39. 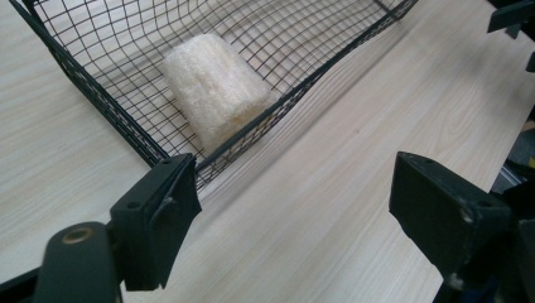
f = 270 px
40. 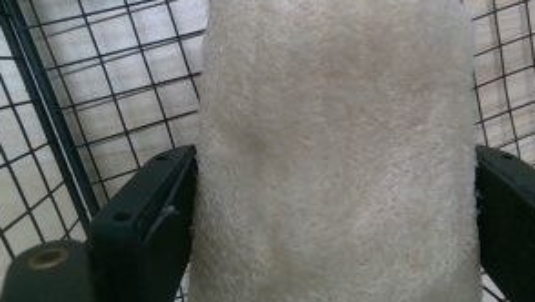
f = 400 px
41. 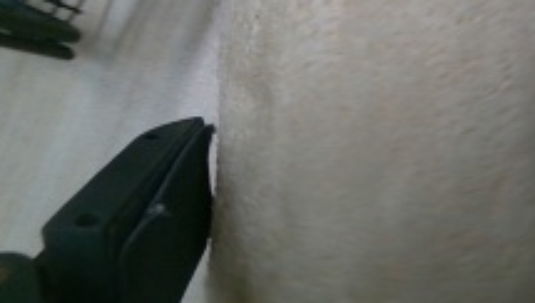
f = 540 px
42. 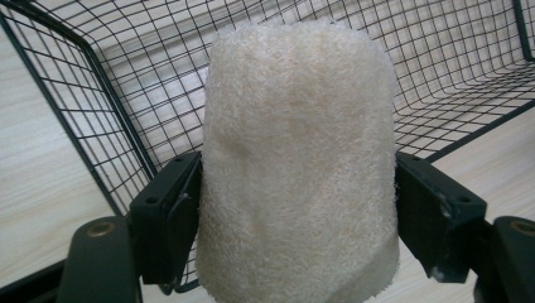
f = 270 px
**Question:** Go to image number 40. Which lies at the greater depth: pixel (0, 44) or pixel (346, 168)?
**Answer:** Pixel (0, 44).

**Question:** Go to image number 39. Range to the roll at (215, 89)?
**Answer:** 0.192m.

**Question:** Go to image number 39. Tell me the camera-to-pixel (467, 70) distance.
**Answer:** 0.371m.

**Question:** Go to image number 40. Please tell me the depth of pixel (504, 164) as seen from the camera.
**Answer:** 0.081m.

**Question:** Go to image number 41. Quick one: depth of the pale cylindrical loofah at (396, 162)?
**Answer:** 0.070m.

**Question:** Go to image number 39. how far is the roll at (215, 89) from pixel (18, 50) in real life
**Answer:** 0.175m.

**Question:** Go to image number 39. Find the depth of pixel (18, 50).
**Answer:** 0.223m.

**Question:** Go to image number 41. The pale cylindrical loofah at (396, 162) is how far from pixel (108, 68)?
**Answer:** 0.087m.

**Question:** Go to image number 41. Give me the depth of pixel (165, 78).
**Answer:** 0.133m.

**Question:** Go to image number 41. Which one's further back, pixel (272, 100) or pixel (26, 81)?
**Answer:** Pixel (26, 81).

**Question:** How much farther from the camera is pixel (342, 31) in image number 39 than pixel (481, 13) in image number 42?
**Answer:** 0.081m.

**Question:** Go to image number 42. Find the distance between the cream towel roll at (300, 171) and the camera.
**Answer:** 0.072m.

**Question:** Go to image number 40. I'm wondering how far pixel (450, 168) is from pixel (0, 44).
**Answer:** 0.136m.

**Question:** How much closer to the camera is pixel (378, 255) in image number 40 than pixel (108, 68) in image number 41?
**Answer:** 0.063m.

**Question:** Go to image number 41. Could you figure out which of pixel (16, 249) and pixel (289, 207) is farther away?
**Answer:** Pixel (16, 249).

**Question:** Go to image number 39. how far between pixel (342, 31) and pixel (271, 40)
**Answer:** 0.098m.

